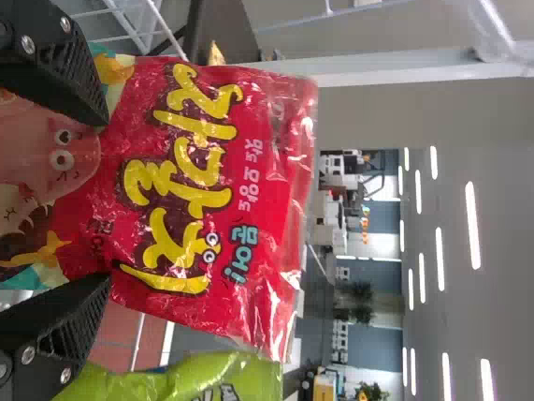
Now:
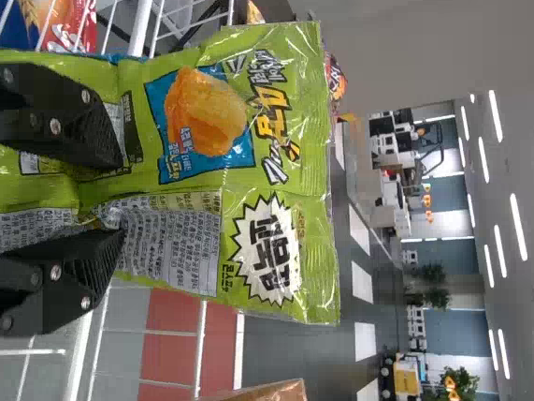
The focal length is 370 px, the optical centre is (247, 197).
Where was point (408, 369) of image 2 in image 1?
[327, 384]
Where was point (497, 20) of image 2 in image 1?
[444, 87]
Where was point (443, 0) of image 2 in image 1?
hidden
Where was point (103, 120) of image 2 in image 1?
moved
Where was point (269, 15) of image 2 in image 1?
[232, 55]
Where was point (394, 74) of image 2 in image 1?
[348, 117]
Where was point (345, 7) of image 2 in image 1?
[310, 49]
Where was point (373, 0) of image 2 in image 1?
[337, 47]
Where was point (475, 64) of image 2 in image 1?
[421, 121]
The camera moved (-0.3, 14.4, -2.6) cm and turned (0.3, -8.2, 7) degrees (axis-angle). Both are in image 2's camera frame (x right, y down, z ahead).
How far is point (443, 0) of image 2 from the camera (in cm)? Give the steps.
Match in image 1: hidden, so can't triangulate
Depth by eye ≈ 152.2 cm
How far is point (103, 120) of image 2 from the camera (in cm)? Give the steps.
Match in image 1: it moved, so can't triangulate
Depth by eye ≈ 14.7 cm
